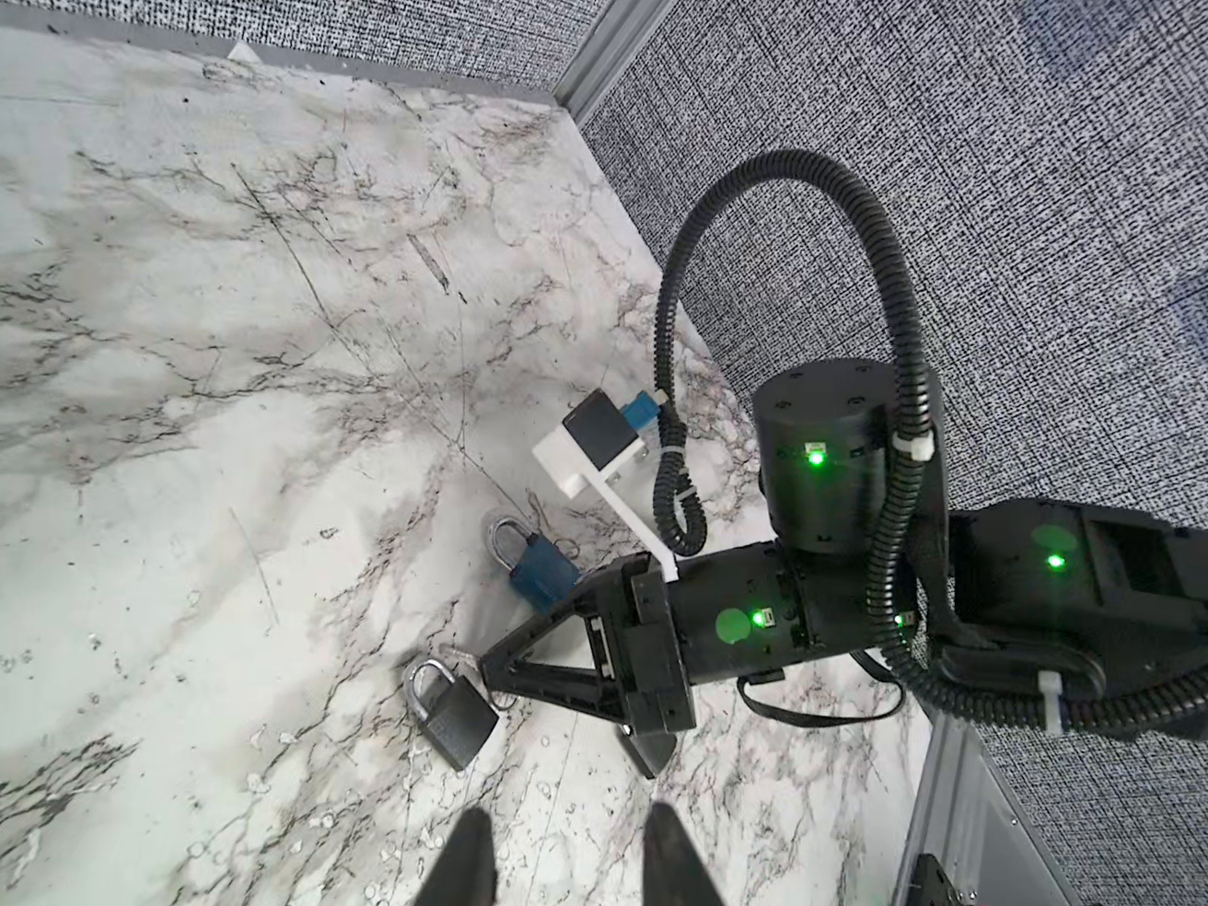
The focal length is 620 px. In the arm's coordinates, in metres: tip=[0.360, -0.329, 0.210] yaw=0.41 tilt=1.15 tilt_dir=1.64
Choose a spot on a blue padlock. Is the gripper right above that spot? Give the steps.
Blue padlock: pixel (541, 574)
Spot straight below the gripper: (226, 887)
Offset right in the picture ~ 0.129 m
Offset up in the picture ~ 0.148 m
Picture right, in the arm's axes = (cos(yaw), sin(yaw)) = (cos(0.41), sin(0.41)) = (0.917, 0.399)
Picture up, in the arm's axes = (-sin(yaw), cos(yaw)) = (-0.399, 0.917)
Move = offset right * picture right + offset up * picture up = 0.129 * (0.917, 0.399) + 0.148 * (-0.399, 0.917) = (0.059, 0.187) m
New position = tip + move = (0.360, -0.329) + (0.059, 0.187) = (0.419, -0.142) m
Length of the move = sqrt(0.059**2 + 0.187**2) = 0.196 m
Lined up (within 0.02 m)? 0.196 >= 0.02, so no
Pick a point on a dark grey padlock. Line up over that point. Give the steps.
Dark grey padlock: pixel (456, 716)
Spot straight below the gripper: (226, 887)
Offset right in the picture ~ 0.082 m
Offset up in the picture ~ 0.067 m
Picture right, in the arm's axes = (cos(yaw), sin(yaw)) = (cos(0.41), sin(0.41)) = (0.917, 0.399)
Picture up, in the arm's axes = (-sin(yaw), cos(yaw)) = (-0.399, 0.917)
Move = offset right * picture right + offset up * picture up = 0.082 * (0.917, 0.399) + 0.067 * (-0.399, 0.917) = (0.048, 0.094) m
New position = tip + move = (0.360, -0.329) + (0.048, 0.094) = (0.408, -0.235) m
Length of the move = sqrt(0.048**2 + 0.094**2) = 0.106 m
Already lined up (within 0.02 m)? 0.106 >= 0.02, so no
